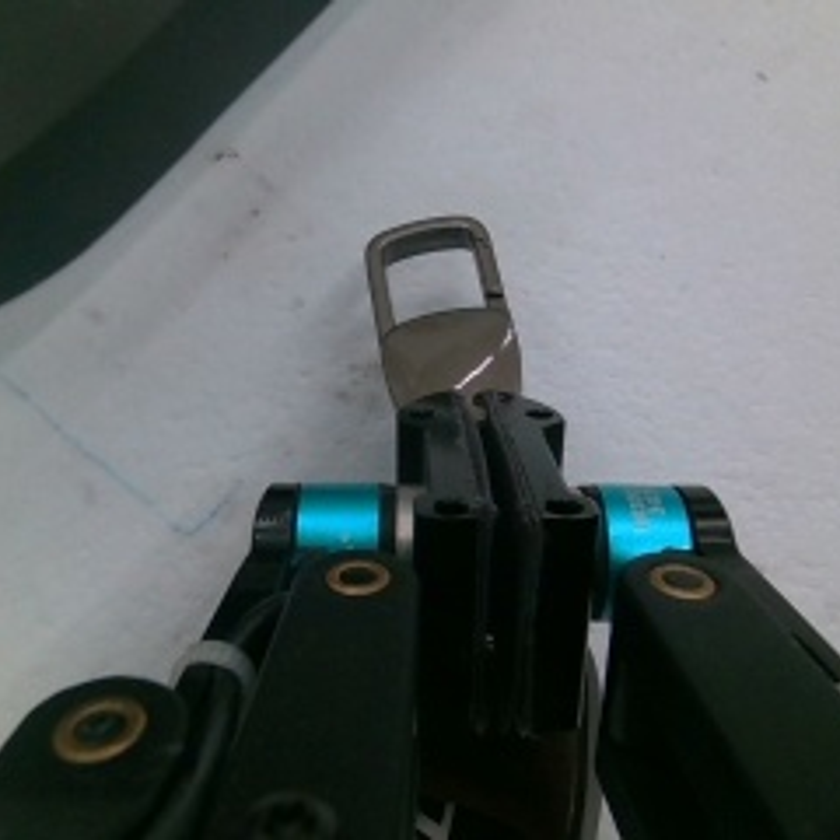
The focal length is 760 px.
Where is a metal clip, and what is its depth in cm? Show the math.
Pixel: (446, 351)
Endpoints: (375, 323), (502, 299)
Apparent span = sqrt((502 - 375)**2 + (323 - 299)**2) = 129 px
Actual span ~ 1.9 cm
Distance from the camera = focal length * actual span / apparent span = 760 * 1.9 / 129 = 11.2 cm
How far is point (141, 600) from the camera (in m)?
0.130
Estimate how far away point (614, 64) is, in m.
0.158
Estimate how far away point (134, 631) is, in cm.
12.9
